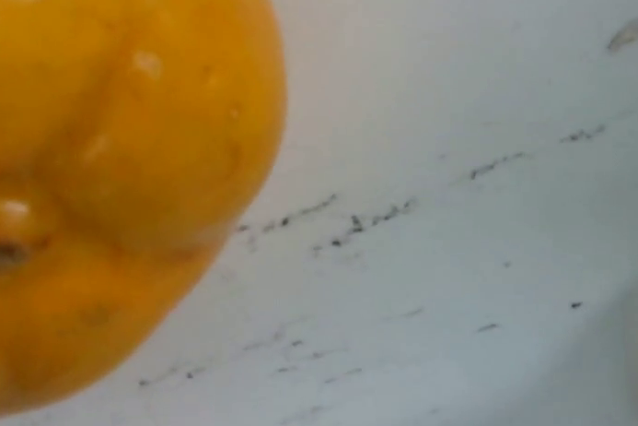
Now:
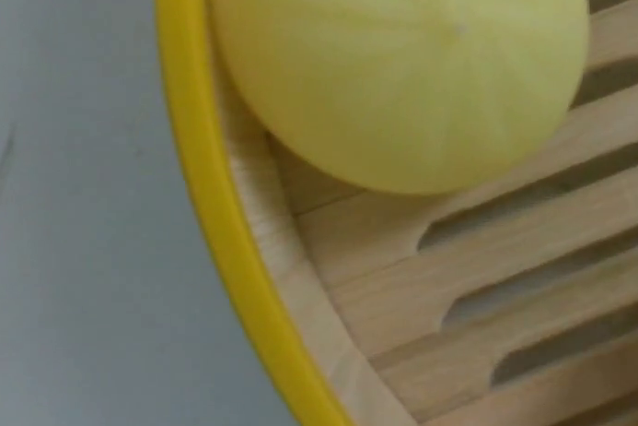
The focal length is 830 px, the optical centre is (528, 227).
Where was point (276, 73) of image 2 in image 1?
out of view
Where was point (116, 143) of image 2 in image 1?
out of view
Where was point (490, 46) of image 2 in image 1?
out of view
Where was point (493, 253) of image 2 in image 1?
out of view
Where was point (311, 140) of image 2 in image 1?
out of view
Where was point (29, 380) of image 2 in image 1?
out of view
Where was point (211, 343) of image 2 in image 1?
out of view
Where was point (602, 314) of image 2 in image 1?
out of view
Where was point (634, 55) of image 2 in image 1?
out of view
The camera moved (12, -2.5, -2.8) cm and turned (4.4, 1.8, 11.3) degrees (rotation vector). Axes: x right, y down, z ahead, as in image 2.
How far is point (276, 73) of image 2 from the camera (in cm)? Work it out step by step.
Match in image 1: out of view, so can't triangulate
Depth by eye: about 11.3 cm
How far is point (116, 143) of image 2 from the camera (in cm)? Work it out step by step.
Match in image 1: out of view, so can't triangulate
Depth by eye: about 17.0 cm
